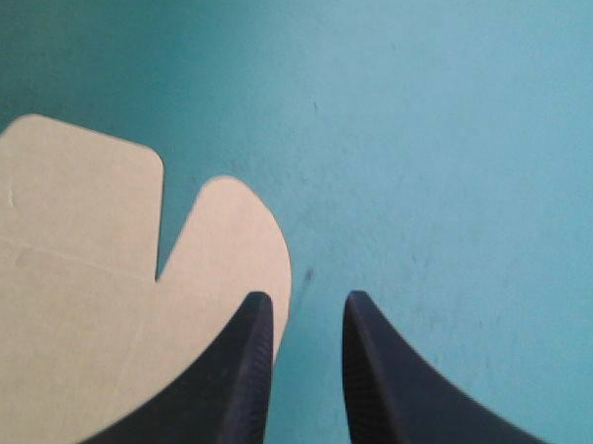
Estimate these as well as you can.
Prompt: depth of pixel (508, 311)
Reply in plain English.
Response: Looking through the camera, pixel (508, 311) is about 372 mm away.

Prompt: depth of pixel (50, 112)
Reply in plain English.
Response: Looking through the camera, pixel (50, 112) is about 391 mm away.

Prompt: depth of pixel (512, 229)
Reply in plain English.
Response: Looking through the camera, pixel (512, 229) is about 386 mm away.

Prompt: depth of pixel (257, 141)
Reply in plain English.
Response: Looking through the camera, pixel (257, 141) is about 393 mm away.

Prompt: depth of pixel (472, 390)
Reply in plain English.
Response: Looking through the camera, pixel (472, 390) is about 360 mm away.

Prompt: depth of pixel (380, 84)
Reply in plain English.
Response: Looking through the camera, pixel (380, 84) is about 408 mm away.

